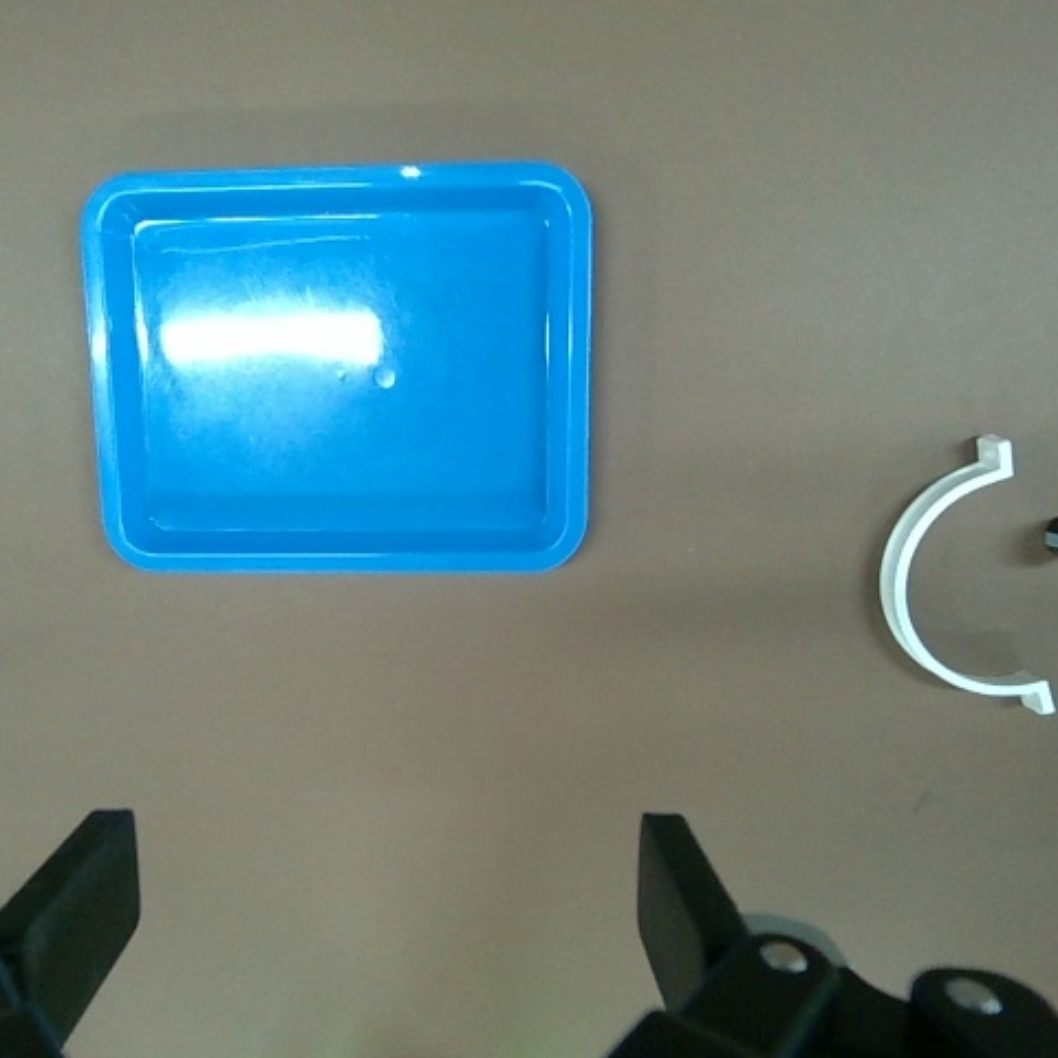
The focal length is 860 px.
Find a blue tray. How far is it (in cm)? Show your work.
Pixel: (342, 353)
Edges: (93, 366), (587, 366)
Span in pixels = 587 − 93 = 494 px
Actual span ≈ 33.0 cm
Distance from the camera = focal length × actual span / span in pixels = 860 × 33.0 / 494 = 57.4 cm
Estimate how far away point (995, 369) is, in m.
0.571
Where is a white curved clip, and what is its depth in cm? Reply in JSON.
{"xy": [995, 450], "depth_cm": 56.2}
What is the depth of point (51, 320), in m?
0.596
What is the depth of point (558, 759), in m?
0.636
